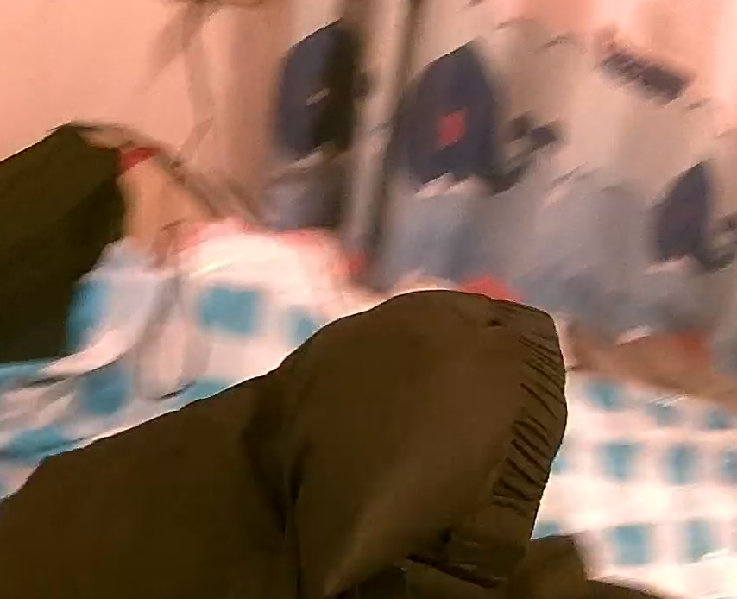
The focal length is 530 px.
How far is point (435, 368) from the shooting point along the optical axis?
0.397 ft

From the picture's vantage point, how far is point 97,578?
3.91 inches

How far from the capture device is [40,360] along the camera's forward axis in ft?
1.05

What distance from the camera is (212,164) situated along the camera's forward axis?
86.7 centimetres

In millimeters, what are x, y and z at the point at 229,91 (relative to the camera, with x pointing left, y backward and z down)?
(219, -816, -352)

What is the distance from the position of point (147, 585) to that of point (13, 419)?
28.3 cm

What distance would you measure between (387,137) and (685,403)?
23.24 inches

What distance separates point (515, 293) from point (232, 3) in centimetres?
67.0

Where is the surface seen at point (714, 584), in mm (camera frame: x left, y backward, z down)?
(-443, -479, 321)

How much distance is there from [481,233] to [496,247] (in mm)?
34

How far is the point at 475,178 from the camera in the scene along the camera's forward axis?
82.3cm

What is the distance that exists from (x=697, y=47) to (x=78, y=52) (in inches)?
41.15

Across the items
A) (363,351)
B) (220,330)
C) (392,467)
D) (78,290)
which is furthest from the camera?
(220,330)

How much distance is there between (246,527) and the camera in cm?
10.7

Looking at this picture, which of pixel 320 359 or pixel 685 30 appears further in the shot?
pixel 685 30

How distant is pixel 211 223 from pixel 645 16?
2.419ft

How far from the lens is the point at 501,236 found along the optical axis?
83.8 centimetres

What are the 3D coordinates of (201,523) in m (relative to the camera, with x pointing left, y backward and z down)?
(0.038, -0.109, 0.051)

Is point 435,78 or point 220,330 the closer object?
point 220,330

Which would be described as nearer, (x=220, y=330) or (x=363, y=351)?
(x=363, y=351)

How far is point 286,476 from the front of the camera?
11.2cm

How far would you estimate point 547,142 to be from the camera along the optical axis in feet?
2.50

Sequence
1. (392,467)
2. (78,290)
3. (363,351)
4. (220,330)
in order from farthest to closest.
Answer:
(220,330), (78,290), (363,351), (392,467)
